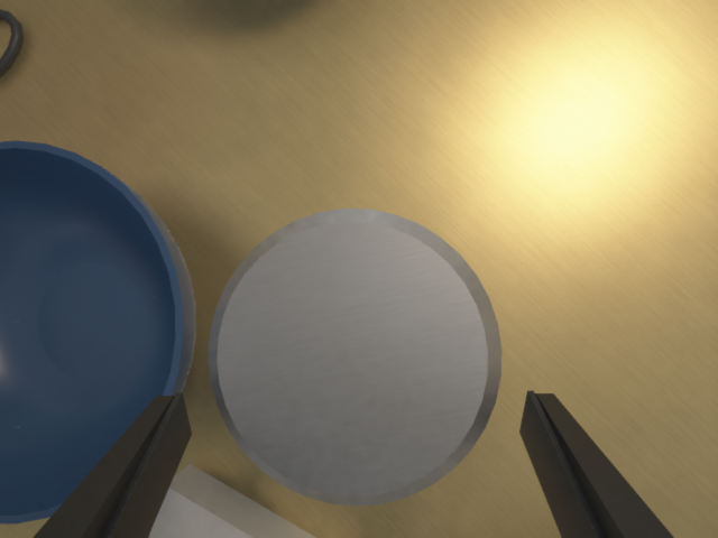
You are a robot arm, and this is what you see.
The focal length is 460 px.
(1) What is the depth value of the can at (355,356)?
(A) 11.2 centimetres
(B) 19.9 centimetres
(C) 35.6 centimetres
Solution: A
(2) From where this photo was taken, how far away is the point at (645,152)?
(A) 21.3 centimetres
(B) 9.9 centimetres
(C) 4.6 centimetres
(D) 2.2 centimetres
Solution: A
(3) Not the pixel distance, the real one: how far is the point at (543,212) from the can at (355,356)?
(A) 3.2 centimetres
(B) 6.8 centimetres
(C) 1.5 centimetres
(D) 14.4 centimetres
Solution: D
